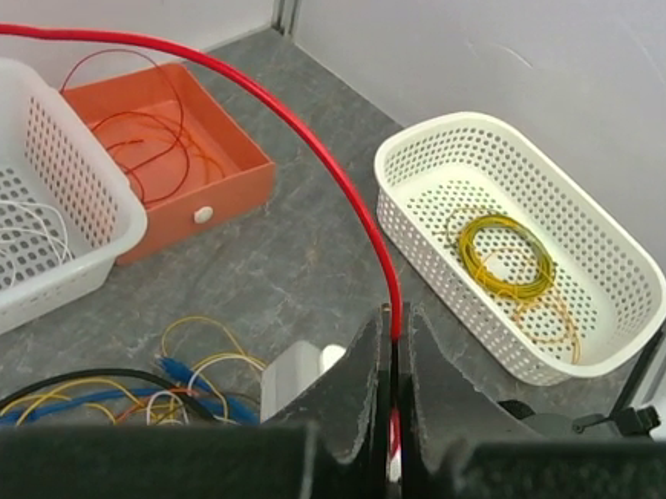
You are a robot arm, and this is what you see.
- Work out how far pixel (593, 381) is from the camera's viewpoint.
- 0.661 meters.
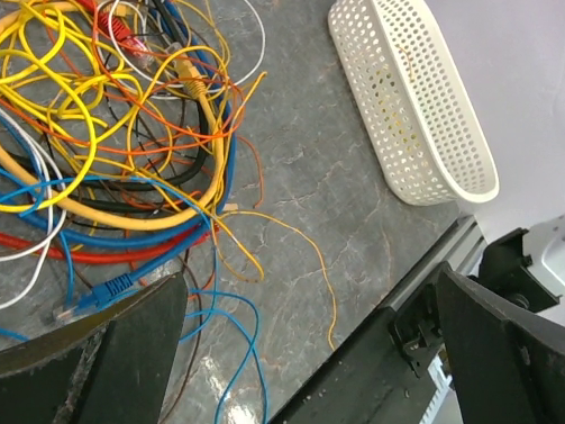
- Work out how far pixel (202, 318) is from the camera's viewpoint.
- 0.307 meters.
